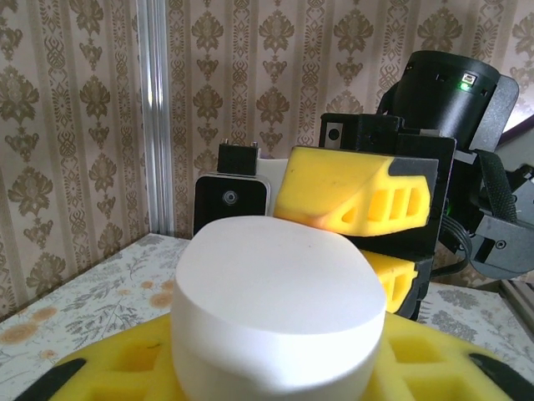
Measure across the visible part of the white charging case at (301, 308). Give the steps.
True size ≈ 3.7 cm
Endpoints: (171, 308), (385, 308)
Apparent size = 385 − 171 = 214 px
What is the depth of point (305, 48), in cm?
60.0
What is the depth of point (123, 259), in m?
0.617
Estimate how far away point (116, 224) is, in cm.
65.5
